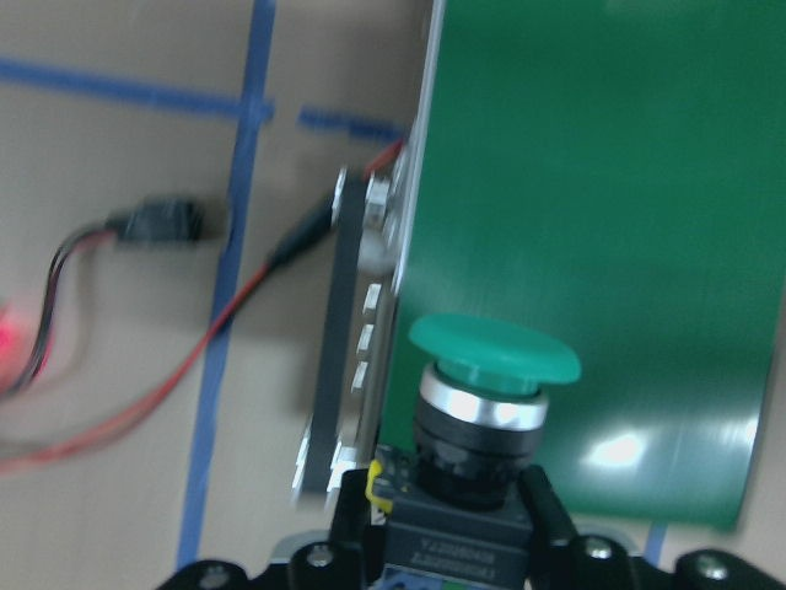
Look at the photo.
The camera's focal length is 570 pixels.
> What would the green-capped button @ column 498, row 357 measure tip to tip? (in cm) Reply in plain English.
Roughly 3.4 centimetres at its longest.
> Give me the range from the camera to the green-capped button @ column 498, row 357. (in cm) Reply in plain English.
Roughly 10.7 centimetres.
